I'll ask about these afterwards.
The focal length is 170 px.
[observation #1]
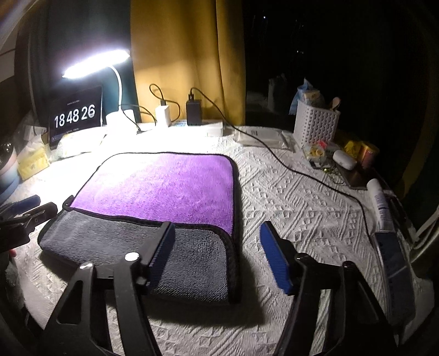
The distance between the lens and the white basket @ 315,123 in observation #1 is 14 inches.
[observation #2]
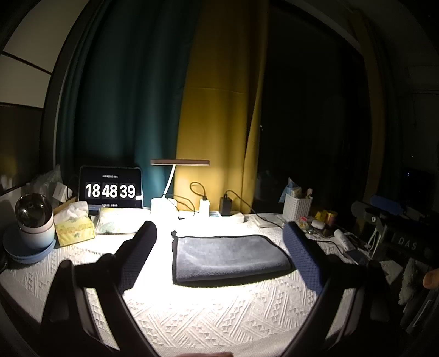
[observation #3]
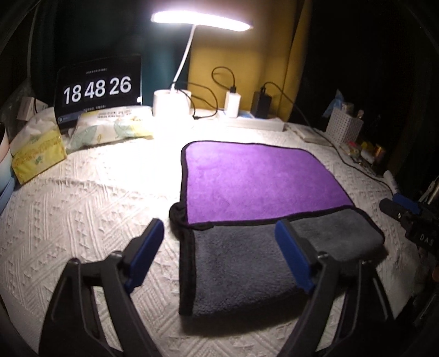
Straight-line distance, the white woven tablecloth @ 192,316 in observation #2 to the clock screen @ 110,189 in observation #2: 19 inches.
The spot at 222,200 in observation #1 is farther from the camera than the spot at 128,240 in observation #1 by 3 inches.
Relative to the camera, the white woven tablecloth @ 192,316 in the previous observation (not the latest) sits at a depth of 9 inches.
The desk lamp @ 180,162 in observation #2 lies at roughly 16 inches from the camera.
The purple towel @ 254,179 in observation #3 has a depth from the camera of 10 inches.
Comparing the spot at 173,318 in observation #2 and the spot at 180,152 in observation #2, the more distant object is the spot at 180,152 in observation #2.
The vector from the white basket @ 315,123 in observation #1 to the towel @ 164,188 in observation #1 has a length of 14 inches.
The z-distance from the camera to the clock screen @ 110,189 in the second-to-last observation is 20 inches.
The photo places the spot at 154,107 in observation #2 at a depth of 21 inches.
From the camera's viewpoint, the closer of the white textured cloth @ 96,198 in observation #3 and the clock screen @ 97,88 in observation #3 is the white textured cloth.
